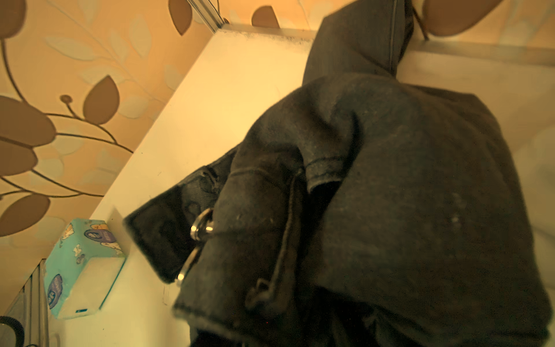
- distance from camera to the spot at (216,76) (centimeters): 40.7
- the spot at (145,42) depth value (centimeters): 46.9
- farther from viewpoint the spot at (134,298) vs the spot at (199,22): spot at (199,22)
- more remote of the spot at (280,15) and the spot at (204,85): spot at (204,85)
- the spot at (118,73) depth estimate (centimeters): 46.8
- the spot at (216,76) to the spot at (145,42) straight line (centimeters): 22.8
